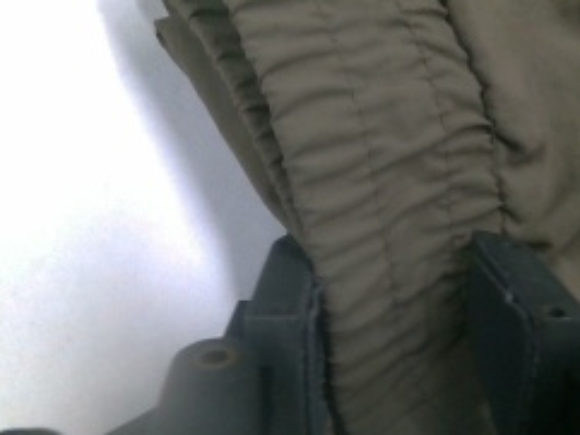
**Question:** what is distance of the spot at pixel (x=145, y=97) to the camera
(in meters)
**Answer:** About 0.124 meters from the camera.

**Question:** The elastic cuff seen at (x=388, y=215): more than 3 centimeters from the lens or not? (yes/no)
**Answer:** Yes

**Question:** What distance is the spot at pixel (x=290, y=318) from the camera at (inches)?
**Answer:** Depth: 2.7 inches.

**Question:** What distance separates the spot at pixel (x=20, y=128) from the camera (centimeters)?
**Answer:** Estimated at 11.7 centimeters.

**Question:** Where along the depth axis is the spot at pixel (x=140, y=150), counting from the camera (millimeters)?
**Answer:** The spot at pixel (x=140, y=150) sits about 119 millimeters away.

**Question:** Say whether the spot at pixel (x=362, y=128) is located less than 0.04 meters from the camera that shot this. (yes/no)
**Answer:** No

